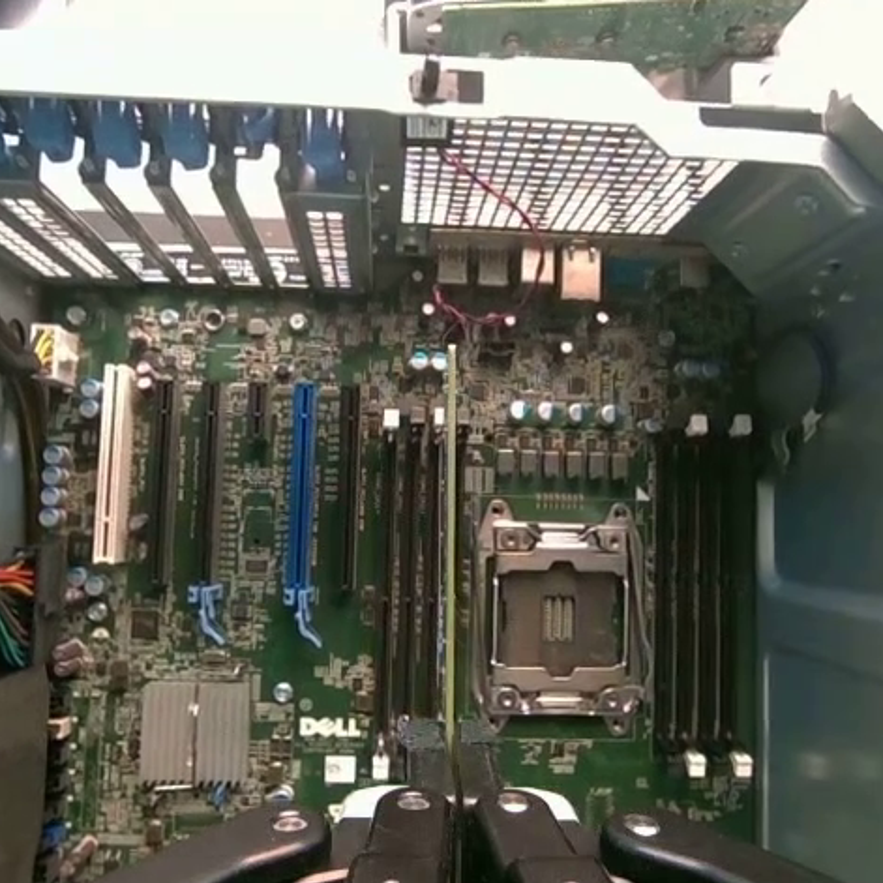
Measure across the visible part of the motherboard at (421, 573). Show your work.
Real size ~ 30.6 cm
Edge pixels: (69, 588), (751, 560)
Apparent size = sqrt((751 - 69)**2 + (588 - 560)**2) = 683 px
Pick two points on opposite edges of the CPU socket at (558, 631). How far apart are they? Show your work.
Real size ~ 8.4 cm
Edge pixels: (557, 715), (561, 524)
Apparent size = sqrt((561 - 557)**2 + (715 - 524)**2) = 191 px
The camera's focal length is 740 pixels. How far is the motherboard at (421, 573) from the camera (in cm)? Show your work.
Depth = focal length * real size / apparent size = 740 * 30.6 / 683 = 33.2 cm
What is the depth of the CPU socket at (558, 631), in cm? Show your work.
Depth = focal length * real size / apparent size = 740 * 8.4 / 191 = 32.5 cm
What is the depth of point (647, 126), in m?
0.20
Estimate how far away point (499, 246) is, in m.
0.32
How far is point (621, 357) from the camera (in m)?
0.34
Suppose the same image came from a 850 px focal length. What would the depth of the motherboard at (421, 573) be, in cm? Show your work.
Depth = focal length * real size / apparent size = 850 * 30.6 / 683 = 38.1 cm
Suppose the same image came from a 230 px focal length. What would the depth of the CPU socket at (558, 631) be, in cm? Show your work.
Depth = focal length * real size / apparent size = 230 * 8.4 / 191 = 10.1 cm
